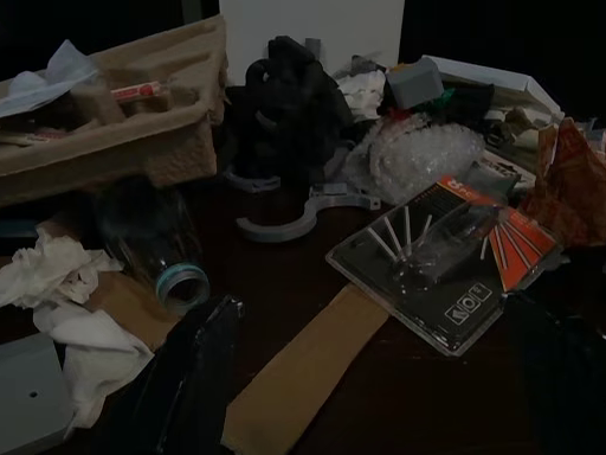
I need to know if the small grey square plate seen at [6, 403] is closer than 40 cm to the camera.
yes
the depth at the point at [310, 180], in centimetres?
43.4
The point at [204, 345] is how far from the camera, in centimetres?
8.5
